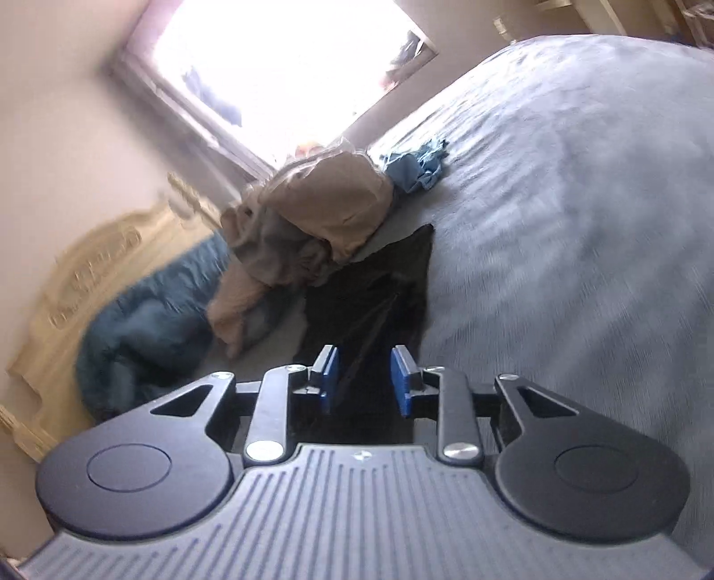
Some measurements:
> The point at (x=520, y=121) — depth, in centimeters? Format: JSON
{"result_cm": 45.7}
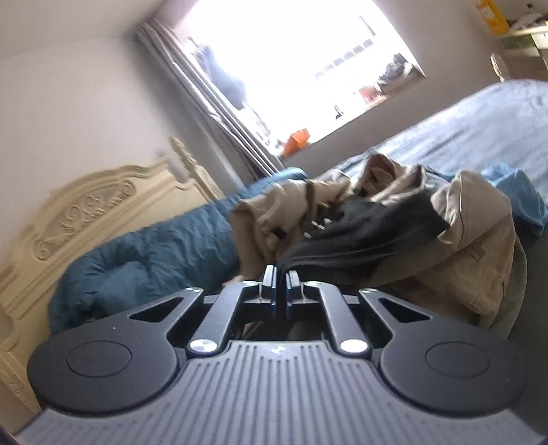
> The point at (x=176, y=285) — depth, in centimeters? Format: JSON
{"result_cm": 71.7}
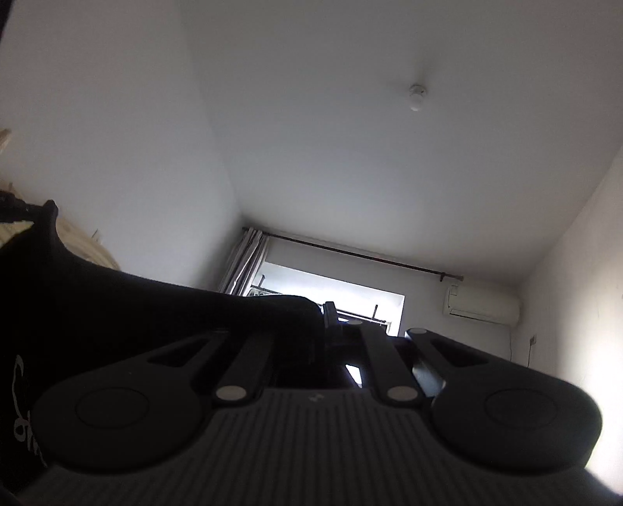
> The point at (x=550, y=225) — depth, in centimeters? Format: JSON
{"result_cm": 190.3}
